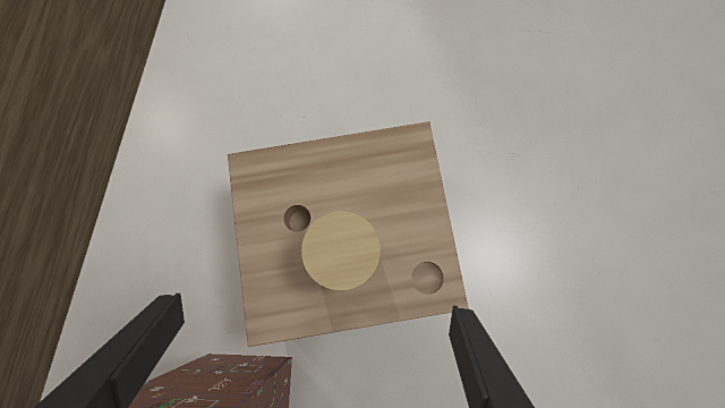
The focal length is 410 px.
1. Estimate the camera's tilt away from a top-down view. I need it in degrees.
about 11 deg
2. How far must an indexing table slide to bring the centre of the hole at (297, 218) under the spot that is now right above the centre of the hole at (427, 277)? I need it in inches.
about 2.8 in
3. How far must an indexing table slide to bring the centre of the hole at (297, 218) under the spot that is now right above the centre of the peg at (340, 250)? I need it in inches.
about 1.2 in
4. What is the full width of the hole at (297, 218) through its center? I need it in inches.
about 0.5 in
